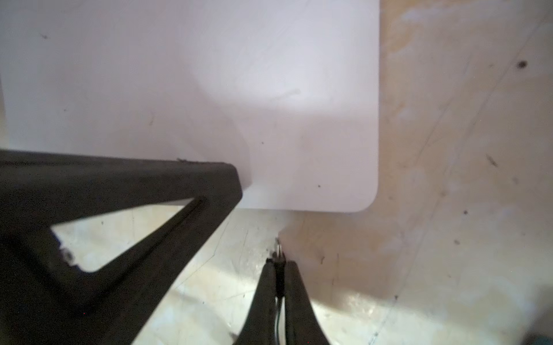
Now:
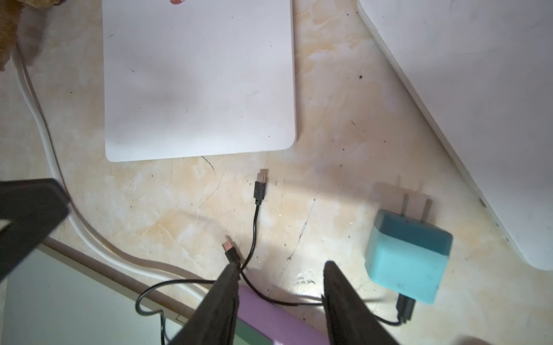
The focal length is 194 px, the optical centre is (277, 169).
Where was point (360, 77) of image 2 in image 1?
[521, 64]
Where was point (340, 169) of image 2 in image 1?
[454, 249]
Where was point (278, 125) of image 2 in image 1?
[339, 164]
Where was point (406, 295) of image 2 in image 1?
out of view
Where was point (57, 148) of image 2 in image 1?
out of view
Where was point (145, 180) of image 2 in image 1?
[91, 228]
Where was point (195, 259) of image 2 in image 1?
out of view
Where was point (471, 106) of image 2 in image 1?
out of view
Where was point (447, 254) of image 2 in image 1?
out of view
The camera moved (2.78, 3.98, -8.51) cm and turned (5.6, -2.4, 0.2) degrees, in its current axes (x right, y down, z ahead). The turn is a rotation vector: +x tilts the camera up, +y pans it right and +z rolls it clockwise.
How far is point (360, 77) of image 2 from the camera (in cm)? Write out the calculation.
Same point in image 1: (521, 64)
Lens distortion: small, but non-square pixels can throw off triangulation
Depth: about 15.7 cm
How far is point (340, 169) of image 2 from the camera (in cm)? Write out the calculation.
Same point in image 1: (454, 249)
Lens distortion: small
Without the rotation = (454, 249) rotated by (-5.6, 2.4, -0.2) degrees = (479, 275)
Shift in x = 479 - 340 = 139 px
Pixels from centre = 479 - 277 = 202 px
Depth = (focal length * move right - pixels from centre * move ahead) / shift = (194 * 2.78 - 202 * (-8.51)) / 139 = (539.32 - (-1719.02)) / 139 = 2258.34 / 139 = 16.2 cm
